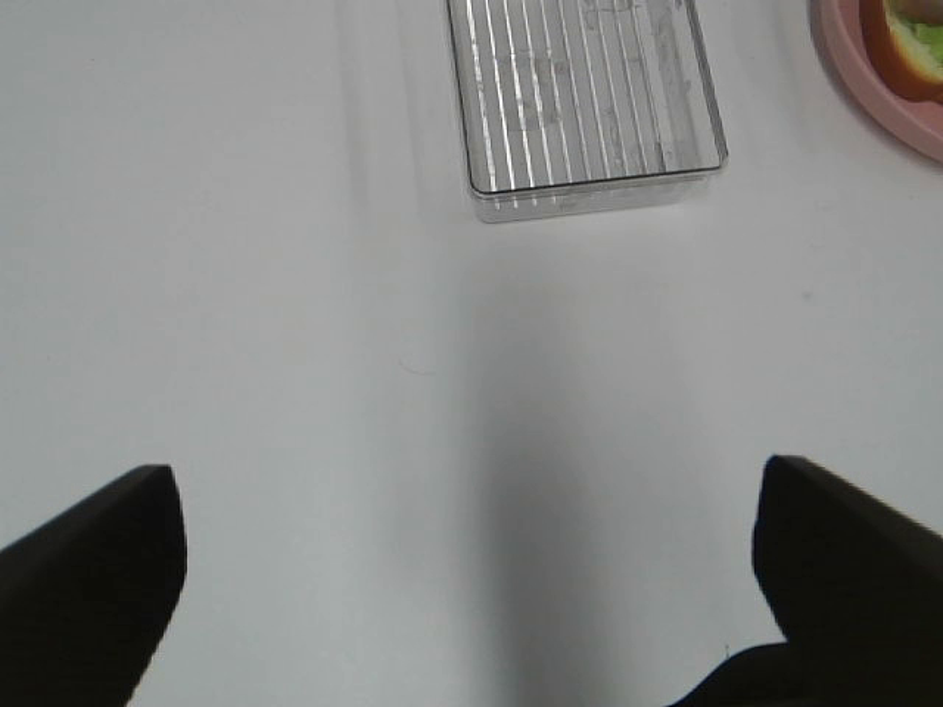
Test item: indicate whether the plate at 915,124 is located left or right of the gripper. Right.
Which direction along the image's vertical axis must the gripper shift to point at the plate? Up.
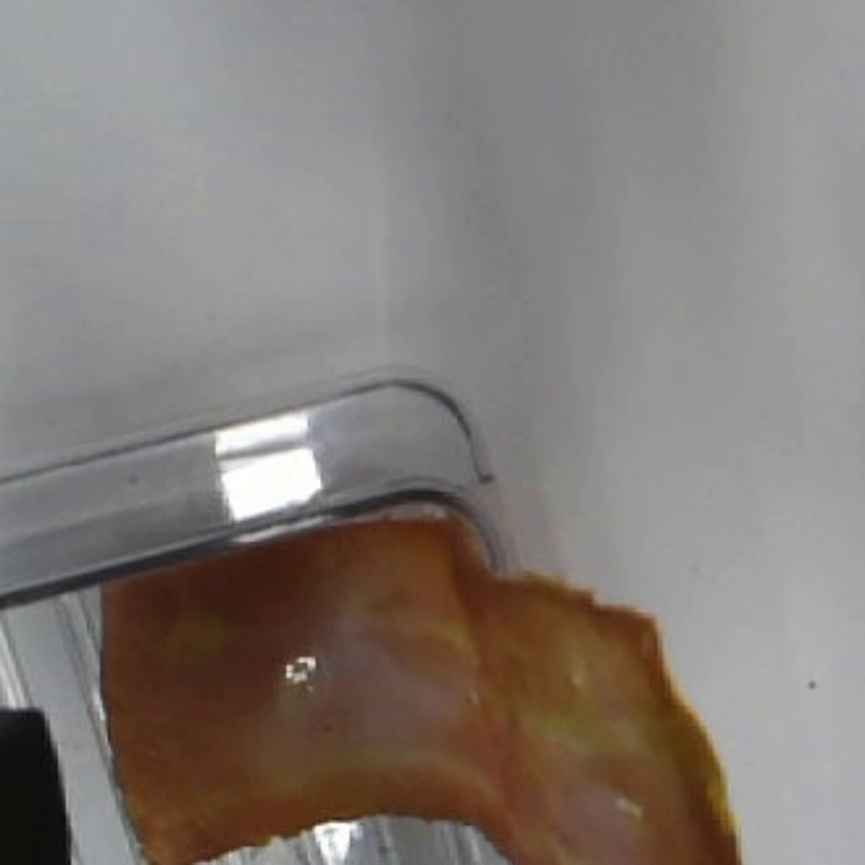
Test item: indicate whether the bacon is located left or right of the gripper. Left.
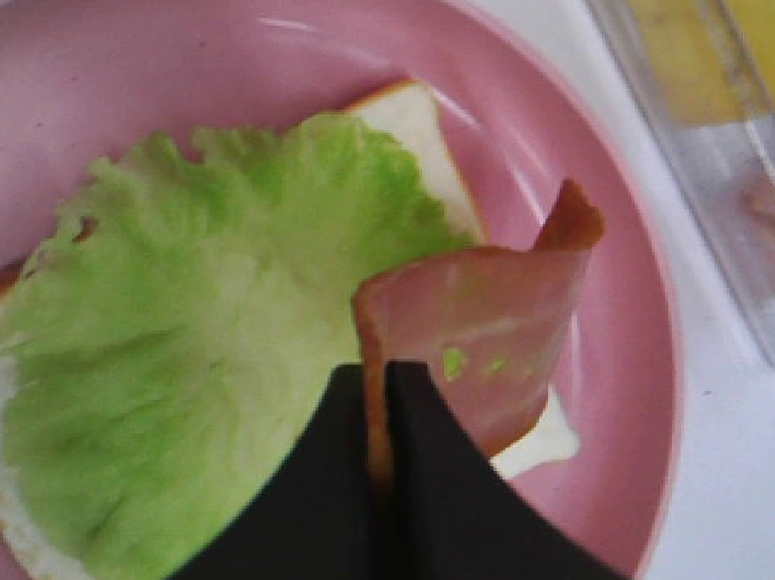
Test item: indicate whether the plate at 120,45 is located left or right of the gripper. Left.
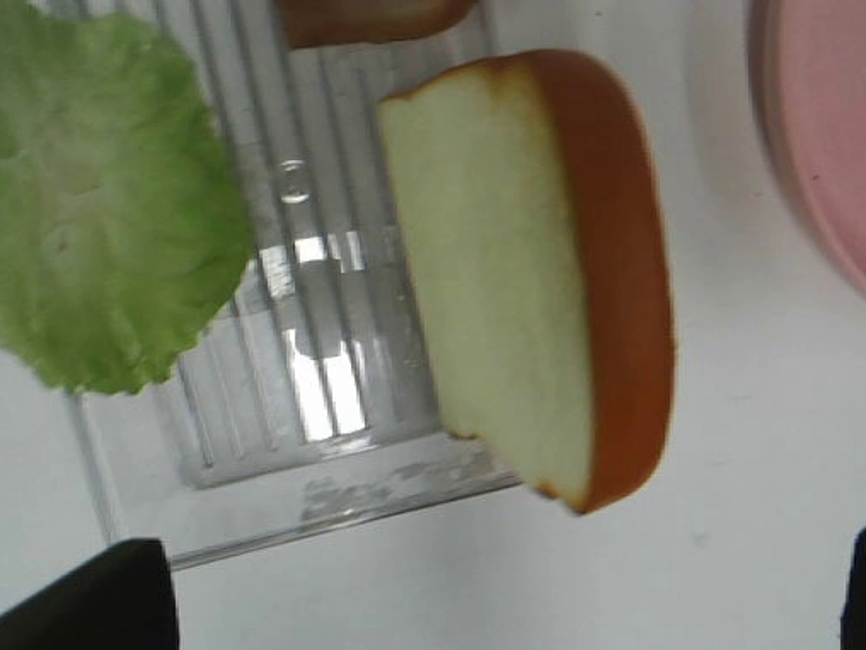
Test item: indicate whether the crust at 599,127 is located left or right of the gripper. Right.
